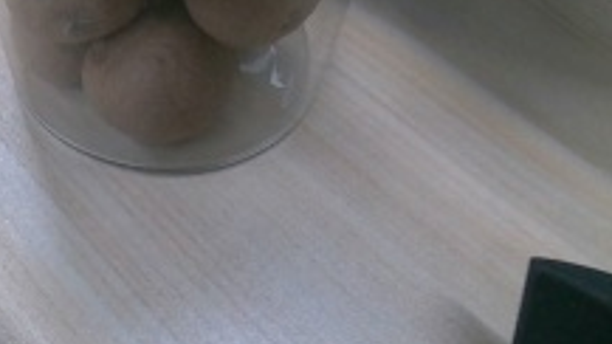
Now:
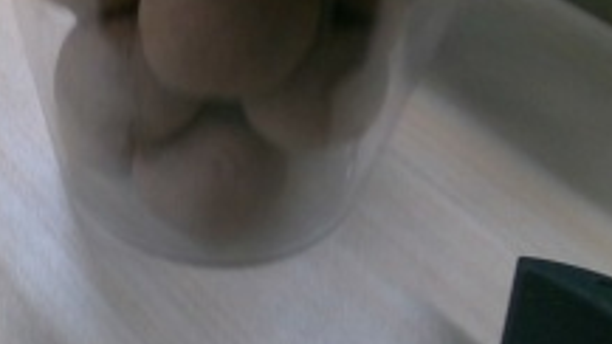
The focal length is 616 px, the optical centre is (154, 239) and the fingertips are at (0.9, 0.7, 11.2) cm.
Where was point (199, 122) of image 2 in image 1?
[143, 16]
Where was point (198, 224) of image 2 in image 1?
[147, 127]
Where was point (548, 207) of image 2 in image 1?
[487, 125]
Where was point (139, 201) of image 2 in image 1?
[88, 104]
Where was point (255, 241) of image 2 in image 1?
[202, 146]
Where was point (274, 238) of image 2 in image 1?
[221, 144]
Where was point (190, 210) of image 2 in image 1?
[138, 112]
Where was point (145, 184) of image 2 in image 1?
[93, 85]
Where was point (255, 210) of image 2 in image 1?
[199, 112]
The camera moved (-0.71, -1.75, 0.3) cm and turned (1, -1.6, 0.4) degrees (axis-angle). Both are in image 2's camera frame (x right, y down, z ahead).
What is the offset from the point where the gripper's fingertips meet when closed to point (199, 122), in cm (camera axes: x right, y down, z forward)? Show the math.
Same point in image 1: (143, 16)
Lens distortion: small
With the camera's turn undone = (143, 16) rotated by (-1, 1.6, -0.4) degrees = (159, 28)
Disparity in y = 28 - 122 = -94 px
Pixels from centre = 28 - 239 = -211 px
Depth = (focal length * move down - pixels from centre * move ahead) / disparity = (616 * (-1.75) - (-211) * 0.3) / (-94) = (-1078 - (-63.3)) / (-94) = -1014.7 / (-94) = 10.8 cm
Right of the camera = (x - centre x) * depth / focal length = (199 - 154) * 10.8 / 616 = 0.8 cm
Down from the camera = (y - centre y) * depth / focal length = (122 - 239) * 10.8 / 616 = -2.1 cm
From the fingertips = (right, down, depth) - fingertips = (0.8, -2.1, 10.8) - (0.9, 0.7, 11.2) = (-0.1, -2.8, -0.4) cm
Between the fingers? no
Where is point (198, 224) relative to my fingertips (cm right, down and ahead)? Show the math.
Same point in image 1: (147, 127)
Lens distortion: small
With the camera's turn undone = (147, 127) rotated by (-1, 1.6, -0.4) degrees = (163, 138)
Disparity in y = 138 - 224 = -86 px
Pixels from centre = 138 - 239 = -101 px
Depth = (focal length * move down - pixels from centre * move ahead) / disparity = (616 * (-1.75) - (-101) * 0.3) / (-86) = (-1078 - (-30.3)) / (-86) = -1047.7 / (-86) = 12.2 cm
Right of the camera = (x - centre x) * depth / focal length = (198 - 154) * 12.2 / 616 = 0.9 cm
Down from the camera = (y - centre y) * depth / focal length = (224 - 239) * 12.2 / 616 = -0.3 cm
From the fingertips = (right, down, depth) - fingertips = (0.9, -0.3, 12.2) - (0.9, 0.7, 11.2) = (0.0, -1.0, 1.0) cm
Between the fingers? maybe
